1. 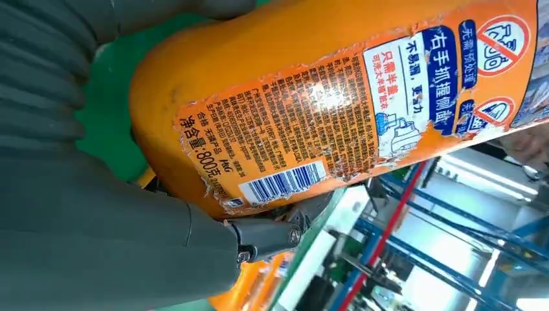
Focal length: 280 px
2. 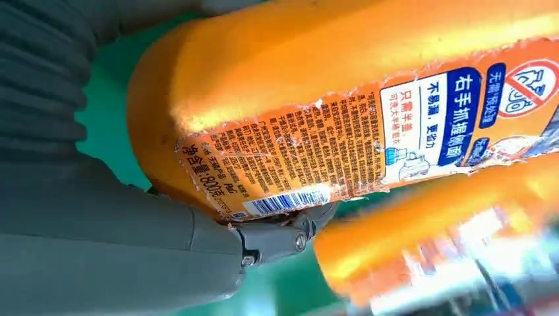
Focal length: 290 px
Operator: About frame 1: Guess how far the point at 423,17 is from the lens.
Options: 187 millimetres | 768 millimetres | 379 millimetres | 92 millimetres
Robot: 92 millimetres
